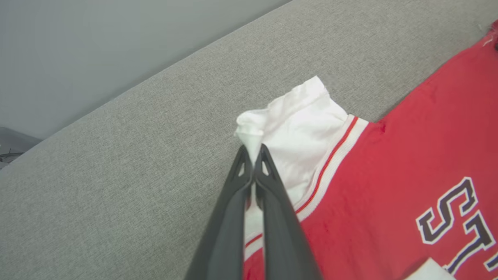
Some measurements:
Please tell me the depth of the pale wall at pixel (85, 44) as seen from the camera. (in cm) 33.8 cm
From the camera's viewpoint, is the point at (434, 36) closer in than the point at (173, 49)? yes
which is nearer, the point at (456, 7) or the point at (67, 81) the point at (456, 7)
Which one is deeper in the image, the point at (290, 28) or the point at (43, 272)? the point at (290, 28)
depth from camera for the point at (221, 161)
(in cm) 18.8 cm
